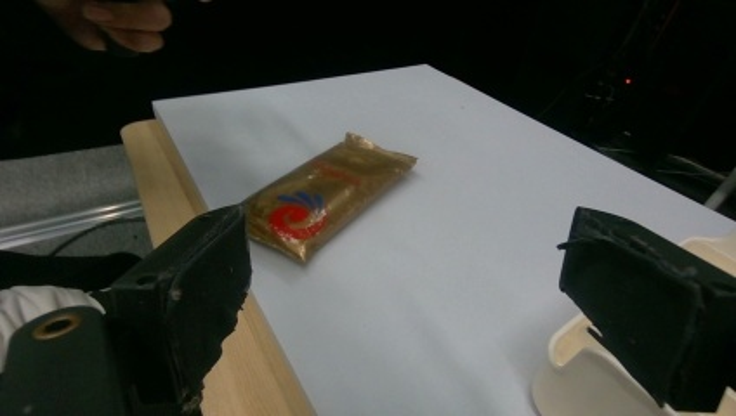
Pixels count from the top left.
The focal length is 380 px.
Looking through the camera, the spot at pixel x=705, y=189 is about 64.2 inches away.
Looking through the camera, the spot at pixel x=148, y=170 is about 16.8 inches away.
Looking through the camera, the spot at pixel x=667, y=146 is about 64.4 inches away.
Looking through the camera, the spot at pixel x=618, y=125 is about 73.1 inches away.
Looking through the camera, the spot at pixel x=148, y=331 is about 2.4 inches away.
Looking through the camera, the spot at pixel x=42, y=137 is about 46.1 inches away.
